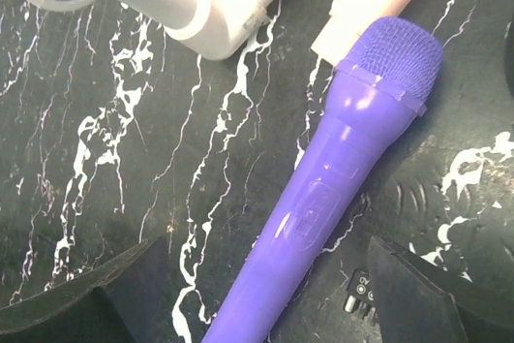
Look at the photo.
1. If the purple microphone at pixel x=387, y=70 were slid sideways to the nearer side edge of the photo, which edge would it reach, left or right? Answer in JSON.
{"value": "right"}
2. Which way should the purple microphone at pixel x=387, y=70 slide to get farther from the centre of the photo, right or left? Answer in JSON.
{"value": "right"}
